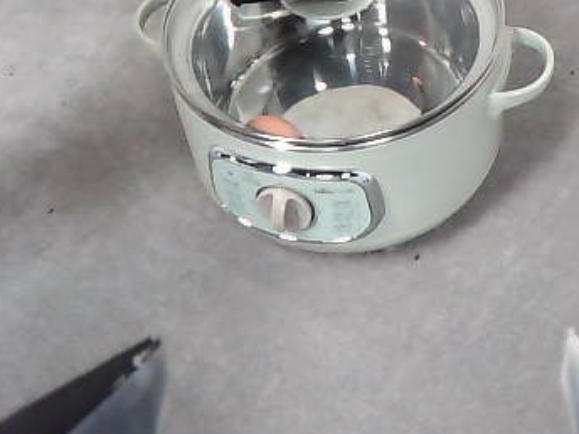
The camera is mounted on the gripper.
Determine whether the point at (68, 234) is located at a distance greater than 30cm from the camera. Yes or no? Yes.
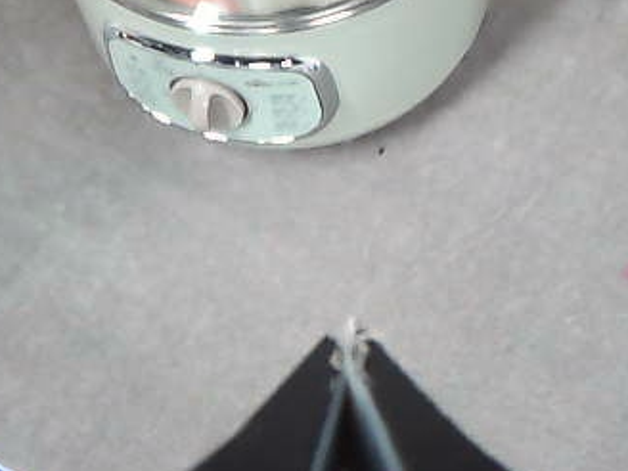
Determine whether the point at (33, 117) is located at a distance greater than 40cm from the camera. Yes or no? Yes.
